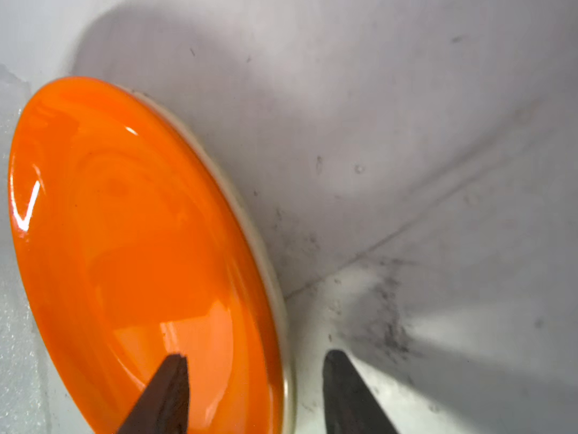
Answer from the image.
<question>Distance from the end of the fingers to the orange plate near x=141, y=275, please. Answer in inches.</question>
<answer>The orange plate sits 2.5 inches from the gripper's fingertips.</answer>
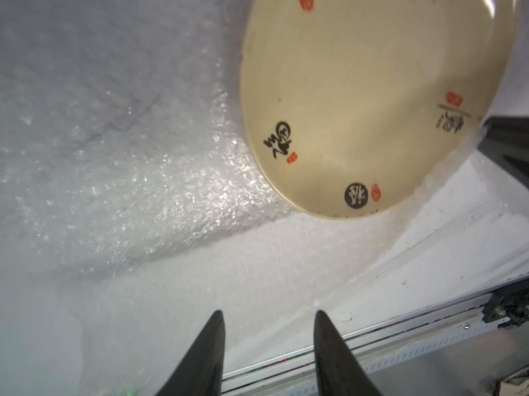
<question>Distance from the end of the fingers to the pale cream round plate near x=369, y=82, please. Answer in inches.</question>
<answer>The pale cream round plate sits 5.0 inches from the gripper's fingertips.</answer>
